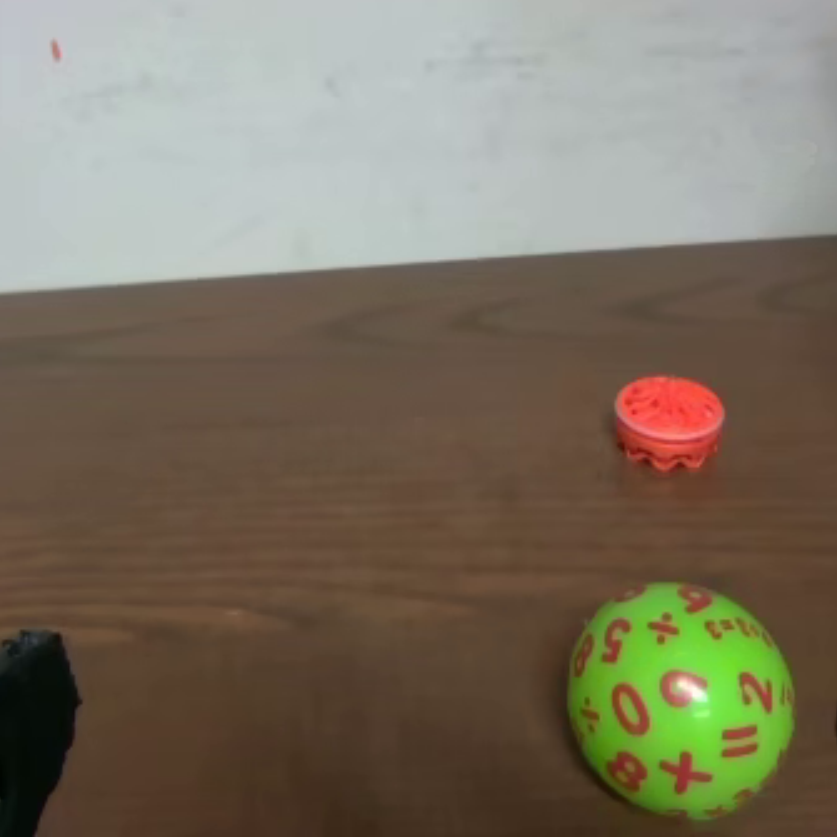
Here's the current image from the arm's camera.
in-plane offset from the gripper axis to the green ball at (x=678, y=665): Right 63 millimeters / down 90 millimeters
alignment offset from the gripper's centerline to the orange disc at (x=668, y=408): Right 108 millimeters / down 109 millimeters
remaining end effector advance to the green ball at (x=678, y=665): 92 millimeters
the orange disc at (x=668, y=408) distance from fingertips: 316 millimeters
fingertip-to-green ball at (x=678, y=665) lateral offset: Right 63 millimeters
